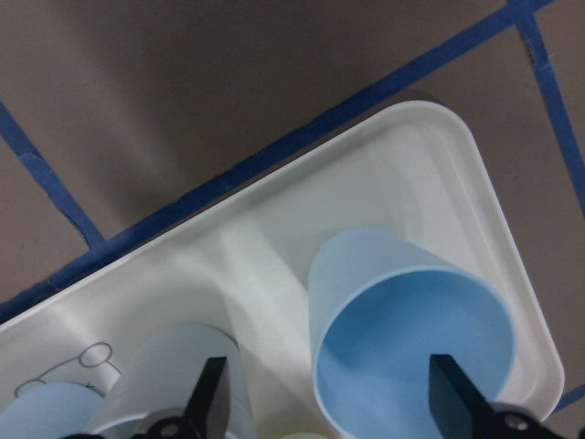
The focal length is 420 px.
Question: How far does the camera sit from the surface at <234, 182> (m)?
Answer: 0.215 metres or so.

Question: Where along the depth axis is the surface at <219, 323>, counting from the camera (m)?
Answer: 0.232 metres or so.

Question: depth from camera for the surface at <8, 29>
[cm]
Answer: Roughly 18.5 centimetres from the viewpoint.

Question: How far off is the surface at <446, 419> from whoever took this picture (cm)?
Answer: Maybe 13.6 centimetres.

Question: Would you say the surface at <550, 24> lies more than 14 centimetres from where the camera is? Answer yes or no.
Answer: yes

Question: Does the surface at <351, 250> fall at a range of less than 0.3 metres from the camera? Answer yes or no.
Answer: yes

